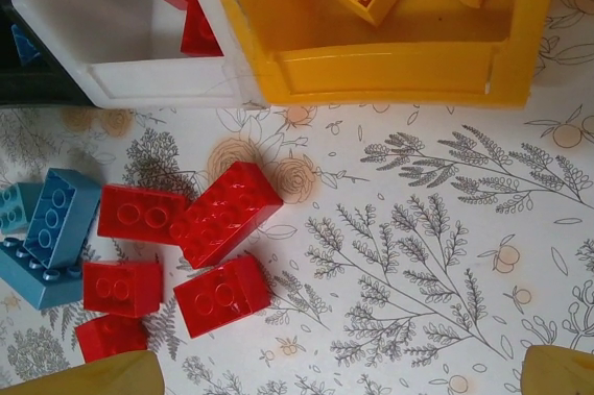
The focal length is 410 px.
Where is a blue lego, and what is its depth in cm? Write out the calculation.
Pixel: (68, 201)
Endpoints: (45, 267), (78, 172)
Size in the image = √((78 − 45)² + (267 − 172)²) = 101 px
Actual size ≈ 7.1 cm
Distance = focal length × actual size / size in the image = 410 × 7.1 / 101 = 28.8 cm
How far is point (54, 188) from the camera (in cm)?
27.9
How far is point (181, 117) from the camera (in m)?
0.264
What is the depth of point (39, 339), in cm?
32.1
